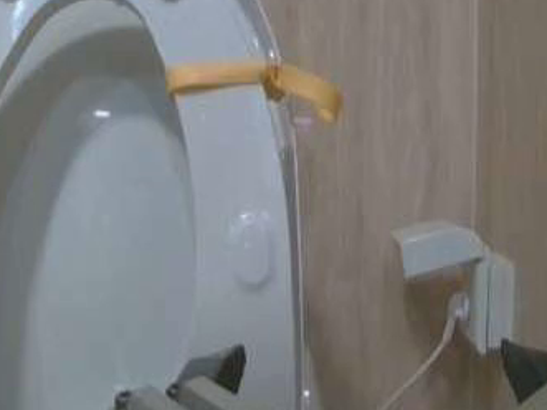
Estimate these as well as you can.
How far away from the viewer does the spot at pixel (407, 367) sit?
=> 29.5 inches
The spot at pixel (361, 232) and the spot at pixel (413, 334): distance?
=> 5.4 inches
At what distance from the camera does the spot at pixel (361, 232) appear?
=> 30.4 inches
The spot at pixel (387, 384) is how far from the spot at pixel (404, 357)?
=> 1.5 inches
Give me the range from the camera to the spot at pixel (357, 280).
=> 30.3 inches
How far is the spot at pixel (387, 384) from me, looking through this camera?
=> 29.8 inches
